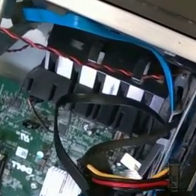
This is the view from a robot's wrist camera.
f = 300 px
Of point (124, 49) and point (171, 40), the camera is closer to point (171, 40).
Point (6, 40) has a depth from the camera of 19.9 centimeters.
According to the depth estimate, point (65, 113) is 33.7 centimeters from the camera.
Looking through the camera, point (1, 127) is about 36.0 centimeters away.
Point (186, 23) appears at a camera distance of 15.0 centimeters.
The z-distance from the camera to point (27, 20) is 20.6 centimeters.
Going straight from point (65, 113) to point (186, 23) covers 21.1 centimeters.
